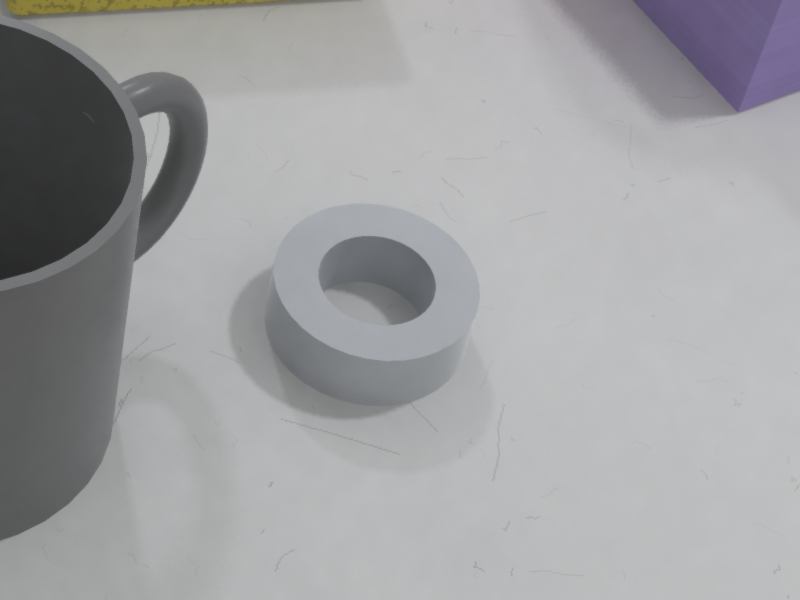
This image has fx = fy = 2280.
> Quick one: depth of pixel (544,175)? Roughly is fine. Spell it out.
six hundred seventy-seven millimetres
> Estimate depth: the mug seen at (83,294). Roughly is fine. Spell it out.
five hundred eight millimetres
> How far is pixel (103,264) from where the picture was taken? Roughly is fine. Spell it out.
five hundred eight millimetres
